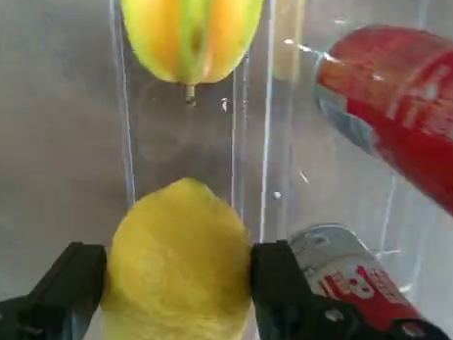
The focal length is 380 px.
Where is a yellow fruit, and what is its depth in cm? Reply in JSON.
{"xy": [176, 300], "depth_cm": 11.6}
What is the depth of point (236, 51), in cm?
19.6
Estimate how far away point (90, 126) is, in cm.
24.7
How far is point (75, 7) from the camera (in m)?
0.222
